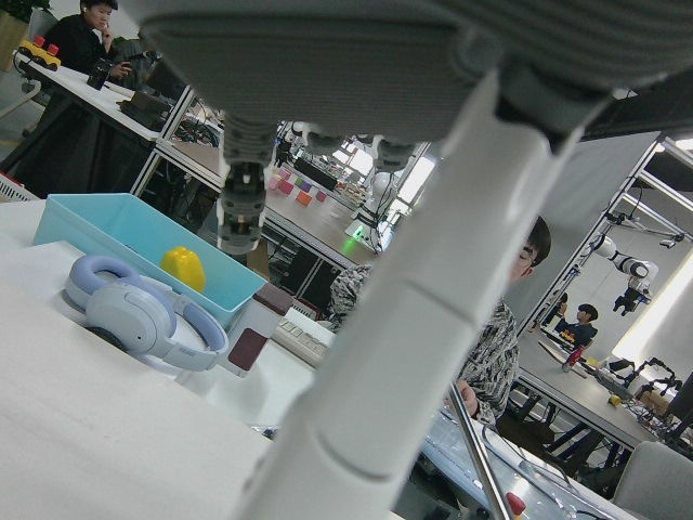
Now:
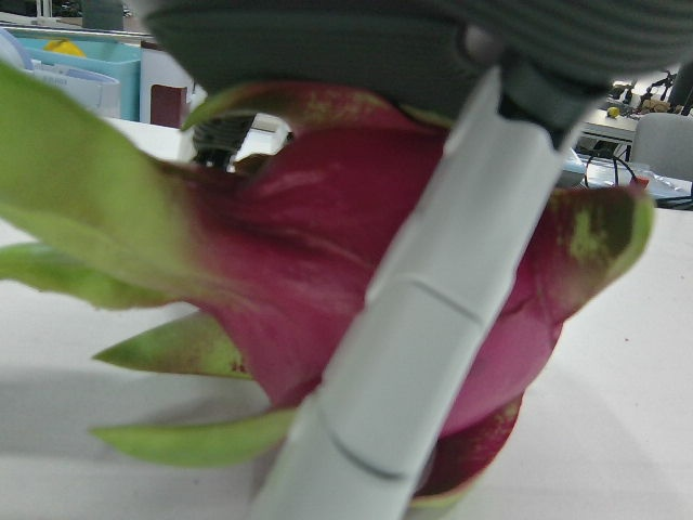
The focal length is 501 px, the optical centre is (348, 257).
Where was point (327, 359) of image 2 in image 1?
out of view
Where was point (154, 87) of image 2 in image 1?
[246, 330]
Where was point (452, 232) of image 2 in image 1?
moved
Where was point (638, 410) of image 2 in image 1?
out of view
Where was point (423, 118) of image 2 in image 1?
out of view
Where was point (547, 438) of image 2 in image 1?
out of view
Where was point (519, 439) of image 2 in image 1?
out of view
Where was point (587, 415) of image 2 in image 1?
out of view
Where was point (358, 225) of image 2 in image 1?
out of view
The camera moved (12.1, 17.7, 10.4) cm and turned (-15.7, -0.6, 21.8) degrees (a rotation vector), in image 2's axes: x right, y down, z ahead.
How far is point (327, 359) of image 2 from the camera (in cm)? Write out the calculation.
Same point in image 1: out of view, so can't triangulate
Estimated depth ~ 9.9 cm
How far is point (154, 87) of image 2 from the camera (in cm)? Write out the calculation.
Same point in image 1: (246, 330)
Lens distortion: small
Corrected for the turn = (246, 330) rotated by (15.7, 0.6, -21.8) degrees = (261, 227)
Disparity in y = 227 - 87 = 140 px
Pixels from centre = 227 - 257 = -30 px
Depth = (focal length * move down - pixels from centre * move ahead) / disparity = (501 * 17.7 - (-30) * 10.4) / 140 = (8867.7 - (-312)) / 140 = 9179.7 / 140 = 65.6 cm
